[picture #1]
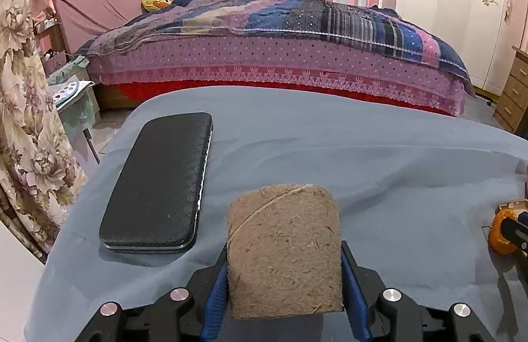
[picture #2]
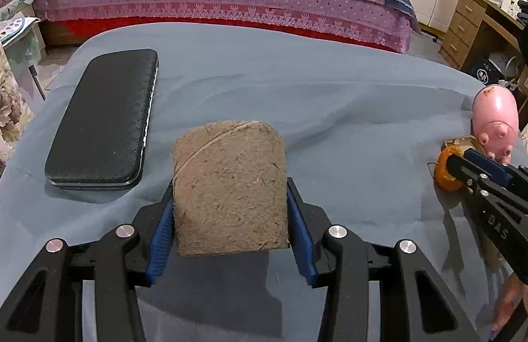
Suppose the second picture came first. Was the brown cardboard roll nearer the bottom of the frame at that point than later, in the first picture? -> No
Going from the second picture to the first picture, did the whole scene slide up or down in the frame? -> Down
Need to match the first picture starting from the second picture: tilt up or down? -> Up
